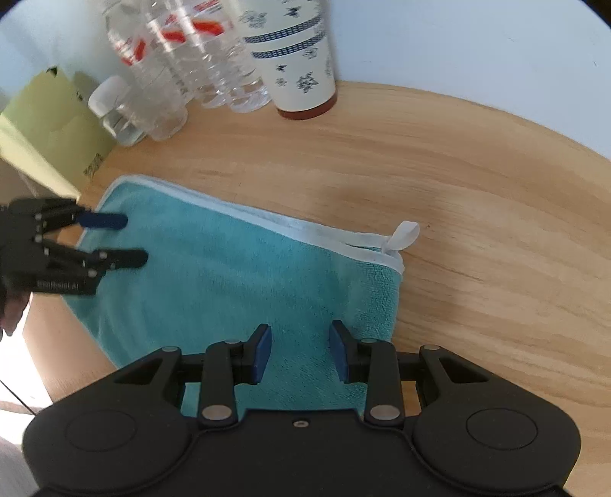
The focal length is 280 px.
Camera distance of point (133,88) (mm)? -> The depth is 264 mm.
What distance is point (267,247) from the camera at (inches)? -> Roughly 8.2 in from the viewpoint.
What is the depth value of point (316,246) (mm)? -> Roughly 195 mm from the viewpoint.
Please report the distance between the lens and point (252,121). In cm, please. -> 28.3 cm.
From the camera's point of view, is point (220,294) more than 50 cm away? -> no
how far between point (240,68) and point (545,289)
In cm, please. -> About 31.9 cm.
